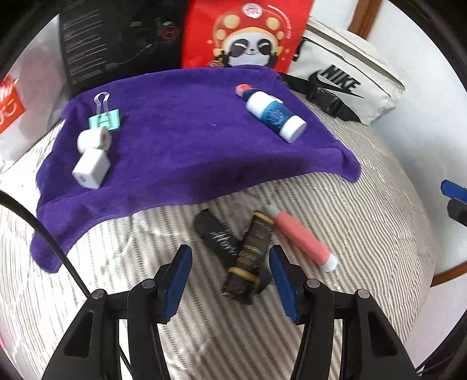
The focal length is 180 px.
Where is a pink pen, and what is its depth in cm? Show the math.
Pixel: (300, 240)
Opposite edges: (293, 245), (308, 229)
Apparent span = √((308 − 293)² + (245 − 229)²) = 22 px
Actual span ≈ 2.0 cm
Distance = focal length × actual span / apparent span = 180 × 2.0 / 22 = 16.4 cm
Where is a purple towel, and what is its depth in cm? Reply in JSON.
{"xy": [189, 137], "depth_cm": 19.0}
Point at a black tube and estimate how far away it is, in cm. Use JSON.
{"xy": [219, 236], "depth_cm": 13.8}
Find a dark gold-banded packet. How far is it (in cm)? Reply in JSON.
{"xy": [251, 257], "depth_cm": 12.4}
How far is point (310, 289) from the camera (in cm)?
6.9
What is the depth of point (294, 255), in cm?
15.3
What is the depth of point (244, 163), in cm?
14.3
